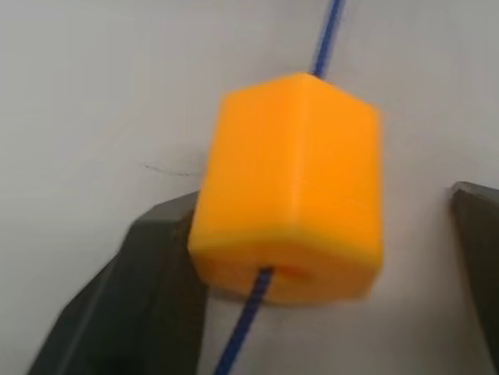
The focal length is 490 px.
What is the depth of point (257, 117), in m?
0.079
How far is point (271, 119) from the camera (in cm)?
7.7
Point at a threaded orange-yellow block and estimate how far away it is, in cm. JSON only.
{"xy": [289, 193], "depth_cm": 7.2}
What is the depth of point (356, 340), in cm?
8.7
